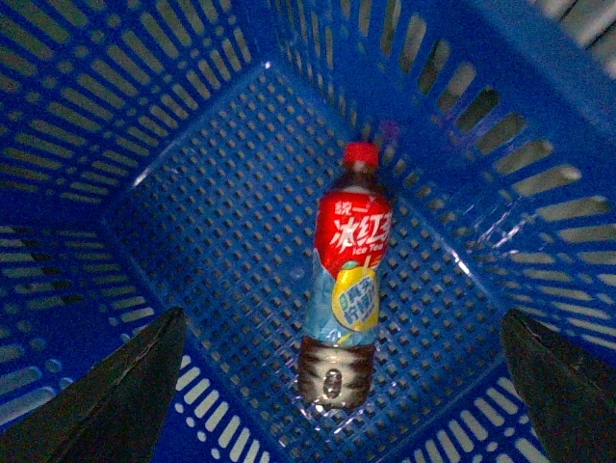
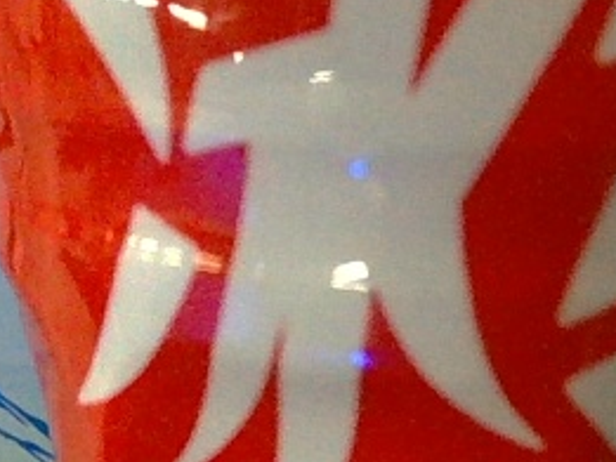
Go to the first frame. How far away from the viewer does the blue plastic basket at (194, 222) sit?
approximately 38.4cm
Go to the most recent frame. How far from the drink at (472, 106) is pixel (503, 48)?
approximately 0.4cm
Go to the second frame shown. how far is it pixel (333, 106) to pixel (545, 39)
approximately 1.2cm
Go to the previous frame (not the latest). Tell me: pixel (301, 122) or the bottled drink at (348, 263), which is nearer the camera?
the bottled drink at (348, 263)
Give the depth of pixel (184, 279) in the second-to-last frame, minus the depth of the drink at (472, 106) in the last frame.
32.8cm
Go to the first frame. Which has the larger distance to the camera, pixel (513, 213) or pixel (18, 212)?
pixel (18, 212)
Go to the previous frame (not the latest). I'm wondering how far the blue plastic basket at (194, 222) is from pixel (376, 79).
approximately 22.8cm
